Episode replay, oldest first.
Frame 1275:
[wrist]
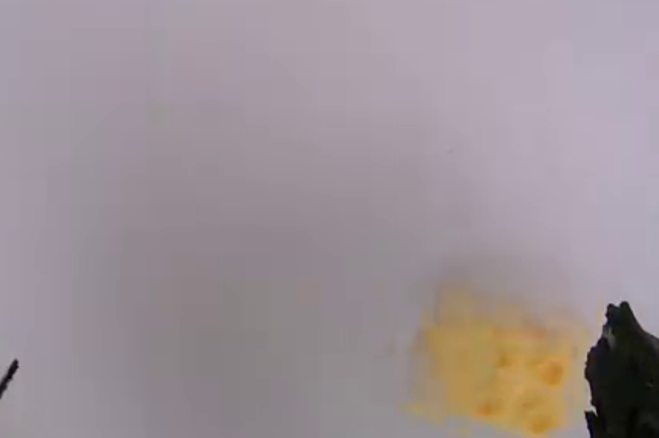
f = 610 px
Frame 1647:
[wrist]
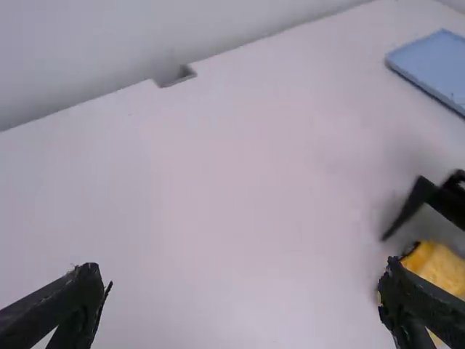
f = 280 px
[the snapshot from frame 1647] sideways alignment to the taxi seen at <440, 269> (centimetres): right: 19.0
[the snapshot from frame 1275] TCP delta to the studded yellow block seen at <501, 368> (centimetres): right: 7.0; down: 8.3; forward: 7.4
